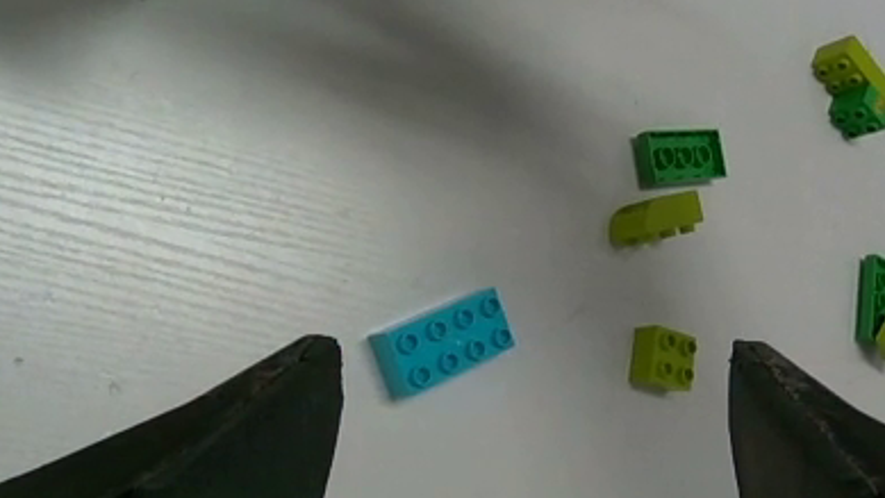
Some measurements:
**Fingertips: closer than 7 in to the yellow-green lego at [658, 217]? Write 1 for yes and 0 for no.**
0

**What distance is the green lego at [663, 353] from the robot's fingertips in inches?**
The green lego at [663, 353] is 14 in away.

